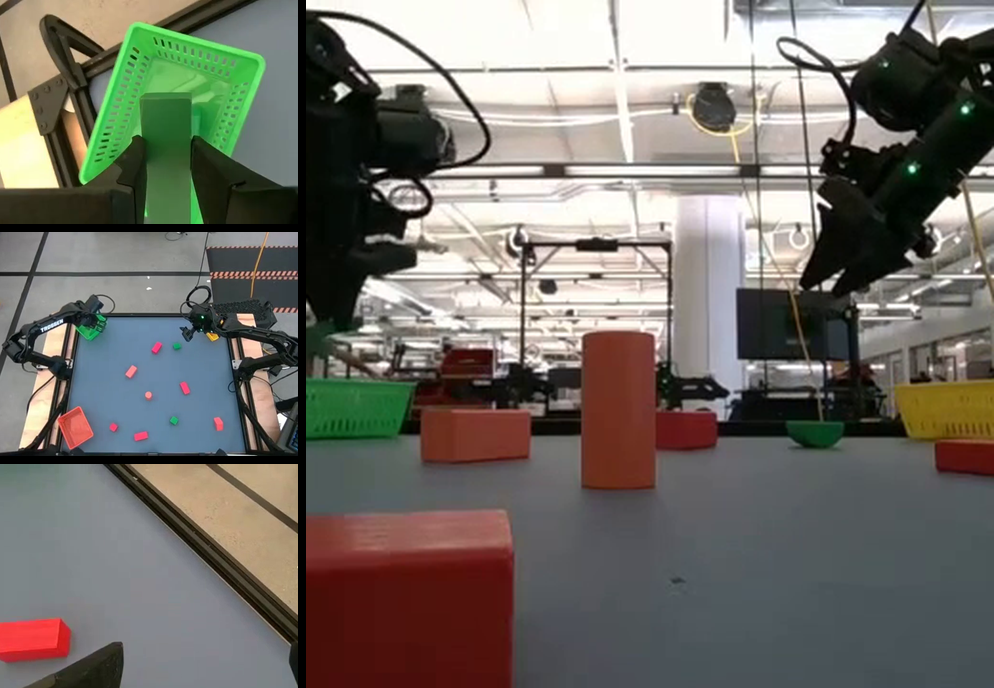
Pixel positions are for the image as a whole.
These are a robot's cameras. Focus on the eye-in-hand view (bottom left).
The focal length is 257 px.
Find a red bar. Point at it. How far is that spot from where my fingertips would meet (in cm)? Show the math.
Where the fingertips would meet: pixel (206, 650), depth ~ 10.9 cm
Red bar: pixel (28, 638), depth ~ 22.9 cm
Ahead = object depth - fingertip depth = 22.9 - 10.9 = 12.0 cm
Right of the fingertips ~ -14.8 cm
Down from the fingertips ~ 1.0 cm
Distance = sqrt(ahead**2 + right**2 + down**2) = sqrt(12.0**2 + (-14.8)**2 + 1.0**2) = 19.1 cm
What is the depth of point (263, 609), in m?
0.283
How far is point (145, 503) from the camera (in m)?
0.359
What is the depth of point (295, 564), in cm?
141.1
